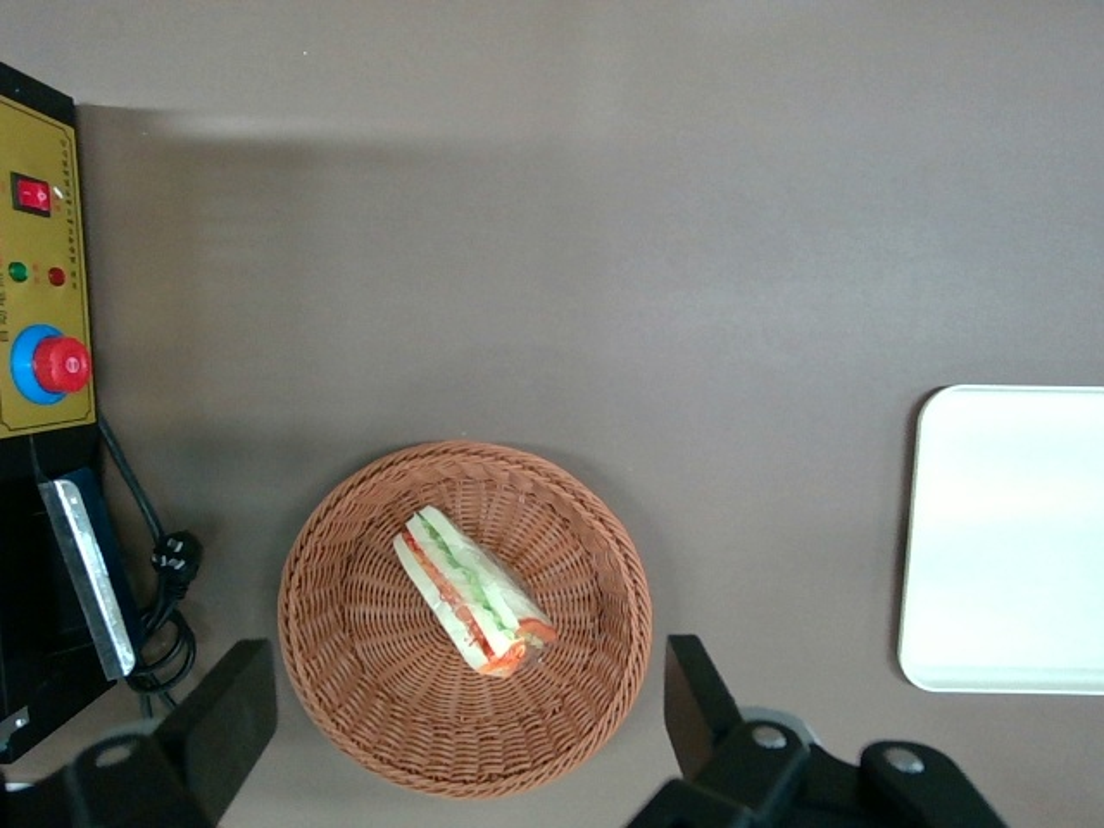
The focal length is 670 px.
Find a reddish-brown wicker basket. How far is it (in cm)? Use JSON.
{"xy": [382, 680], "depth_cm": 57.0}
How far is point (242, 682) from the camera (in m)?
0.128
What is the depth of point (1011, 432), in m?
0.546
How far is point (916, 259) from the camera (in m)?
0.536
